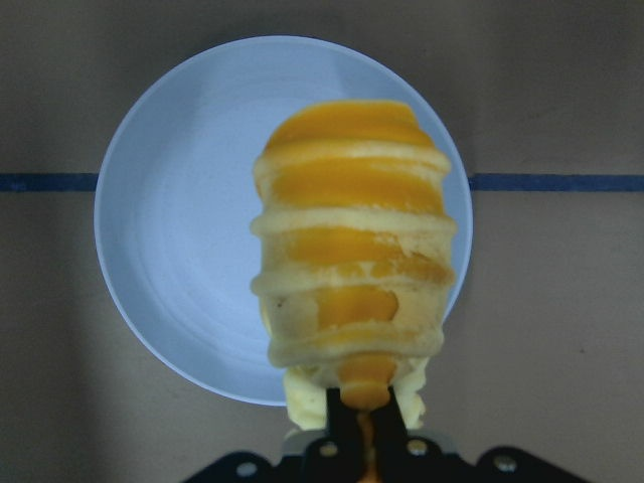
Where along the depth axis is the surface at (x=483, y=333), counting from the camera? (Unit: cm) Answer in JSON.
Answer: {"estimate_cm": 29.5}
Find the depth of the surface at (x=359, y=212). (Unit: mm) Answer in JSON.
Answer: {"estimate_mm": 139}
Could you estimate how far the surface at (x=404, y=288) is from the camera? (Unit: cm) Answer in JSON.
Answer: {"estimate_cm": 14.2}
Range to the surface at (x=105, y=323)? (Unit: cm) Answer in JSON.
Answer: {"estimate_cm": 28.2}
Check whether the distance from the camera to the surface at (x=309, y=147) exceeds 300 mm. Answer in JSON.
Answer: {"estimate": false}
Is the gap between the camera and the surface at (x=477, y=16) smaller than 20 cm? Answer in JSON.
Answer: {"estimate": false}
